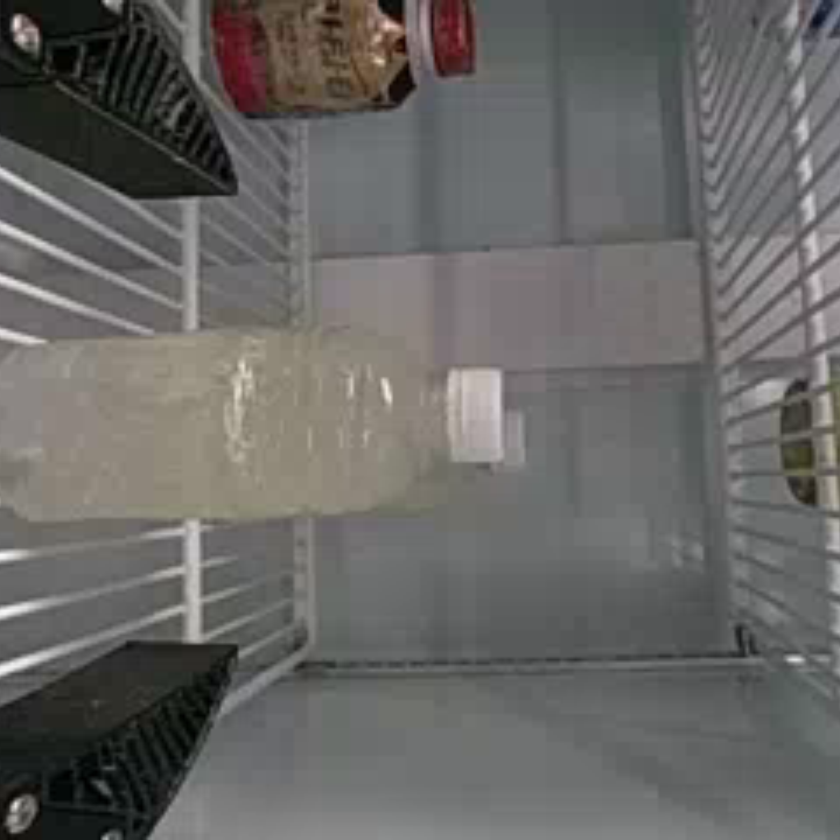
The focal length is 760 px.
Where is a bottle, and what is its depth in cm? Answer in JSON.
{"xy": [316, 57], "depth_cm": 37.1}
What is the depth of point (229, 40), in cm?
36.8
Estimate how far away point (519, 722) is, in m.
0.372
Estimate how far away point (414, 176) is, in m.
0.543
